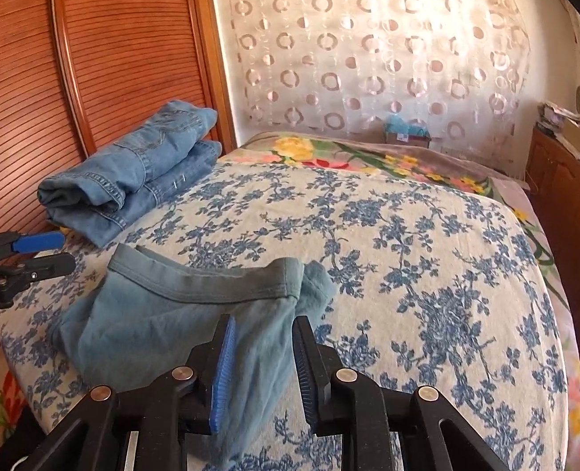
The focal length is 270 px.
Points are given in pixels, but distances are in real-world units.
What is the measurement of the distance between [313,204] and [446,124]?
186.2cm

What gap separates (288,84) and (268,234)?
6.604 ft

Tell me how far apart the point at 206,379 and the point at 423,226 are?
11.60 inches

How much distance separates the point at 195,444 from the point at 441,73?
2143 mm

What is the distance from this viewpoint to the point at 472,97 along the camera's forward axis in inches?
55.62

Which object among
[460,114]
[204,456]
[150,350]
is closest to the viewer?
[204,456]

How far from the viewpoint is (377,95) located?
1736 mm

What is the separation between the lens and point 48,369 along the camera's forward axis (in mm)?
154

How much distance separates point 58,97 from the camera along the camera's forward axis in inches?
22.18

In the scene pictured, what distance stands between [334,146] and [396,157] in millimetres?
308

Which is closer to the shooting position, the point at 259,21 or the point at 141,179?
the point at 141,179

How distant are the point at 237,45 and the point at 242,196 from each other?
2.135 meters

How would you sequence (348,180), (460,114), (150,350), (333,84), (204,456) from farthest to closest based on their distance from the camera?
(333,84), (460,114), (348,180), (150,350), (204,456)

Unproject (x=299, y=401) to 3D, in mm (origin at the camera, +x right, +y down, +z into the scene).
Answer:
(8, 106, 152)

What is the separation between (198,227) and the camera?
12.73 inches

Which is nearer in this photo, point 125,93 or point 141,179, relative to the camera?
point 141,179

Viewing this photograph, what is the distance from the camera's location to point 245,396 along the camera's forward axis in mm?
127

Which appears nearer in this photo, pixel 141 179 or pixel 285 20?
pixel 141 179

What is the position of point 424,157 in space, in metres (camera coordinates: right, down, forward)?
(0.646, -0.375, 1.155)

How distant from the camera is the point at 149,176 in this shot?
32.9cm

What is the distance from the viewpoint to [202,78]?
1141 mm

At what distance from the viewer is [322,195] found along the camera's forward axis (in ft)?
1.200

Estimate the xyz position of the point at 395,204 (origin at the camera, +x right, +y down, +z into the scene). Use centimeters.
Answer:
(13.8, -4.1, 33.7)
